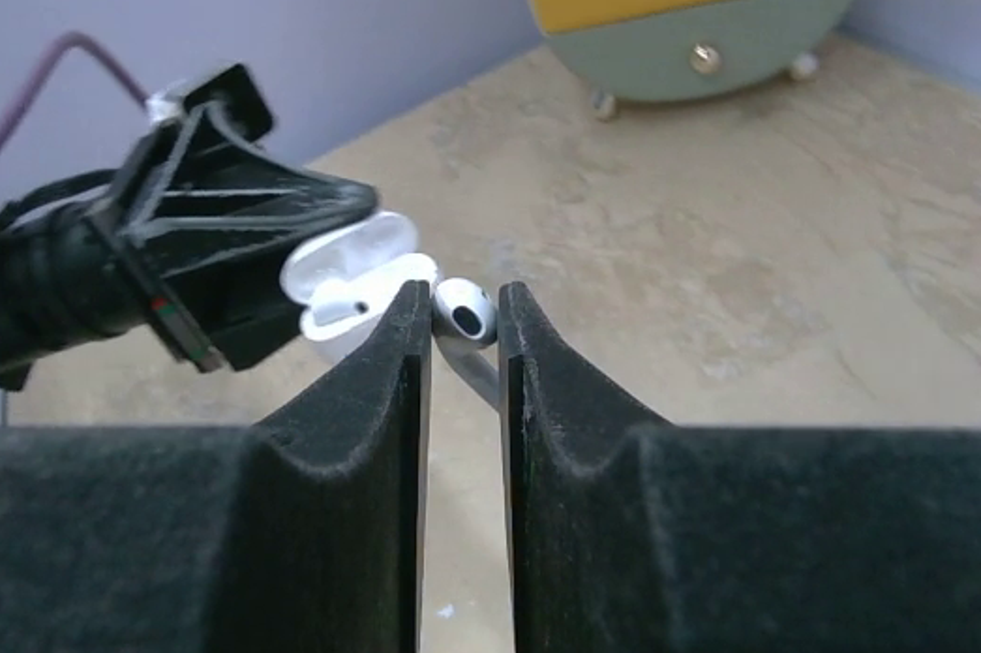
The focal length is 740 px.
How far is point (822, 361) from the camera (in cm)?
39.9
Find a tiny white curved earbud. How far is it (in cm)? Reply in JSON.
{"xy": [466, 312], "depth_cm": 13.8}
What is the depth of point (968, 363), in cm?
37.7
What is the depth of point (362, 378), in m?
0.09
